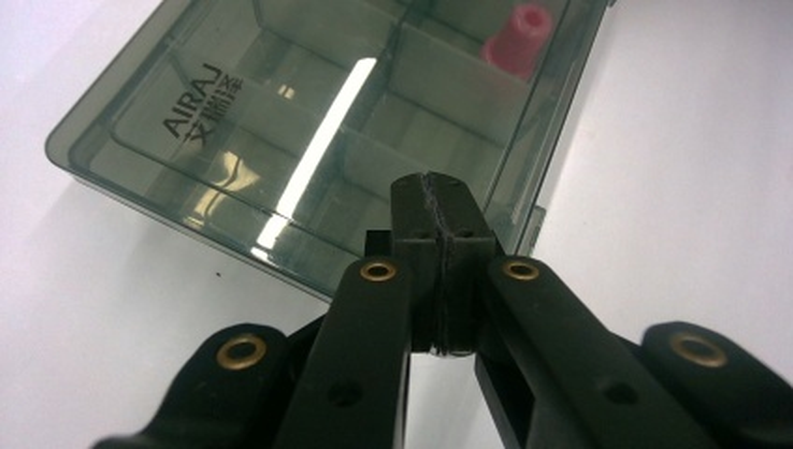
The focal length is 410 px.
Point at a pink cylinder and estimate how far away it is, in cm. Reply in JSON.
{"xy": [513, 47], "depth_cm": 16.6}
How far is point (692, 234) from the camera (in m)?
0.191
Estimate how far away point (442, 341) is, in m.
0.090
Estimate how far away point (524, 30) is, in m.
0.159
